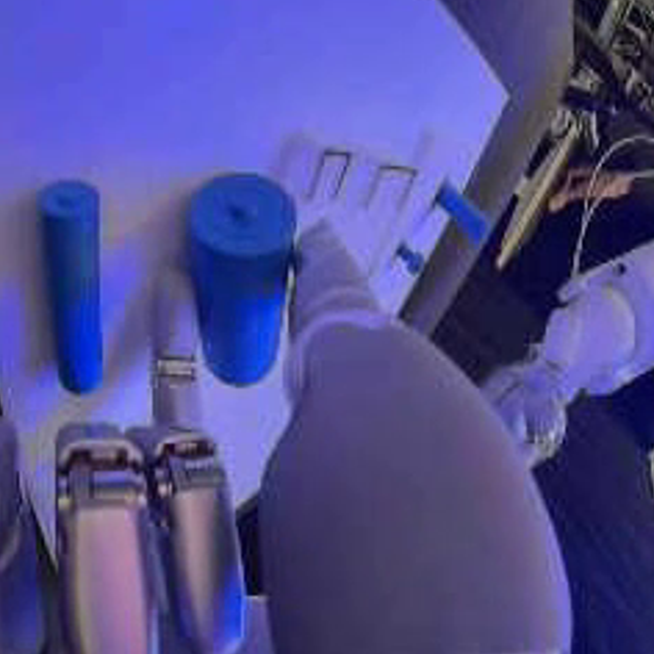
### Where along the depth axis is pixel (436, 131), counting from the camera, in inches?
Pixel (436, 131) sits about 9.0 inches away.

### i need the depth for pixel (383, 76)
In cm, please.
I'd estimate 15.6 centimeters.

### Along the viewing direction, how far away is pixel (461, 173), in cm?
Somewhere near 32.1 centimeters.

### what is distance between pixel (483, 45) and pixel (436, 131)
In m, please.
0.066 meters

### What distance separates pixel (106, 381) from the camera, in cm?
Pixel (106, 381) sits about 11.9 centimeters away.

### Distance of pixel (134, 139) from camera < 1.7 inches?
no

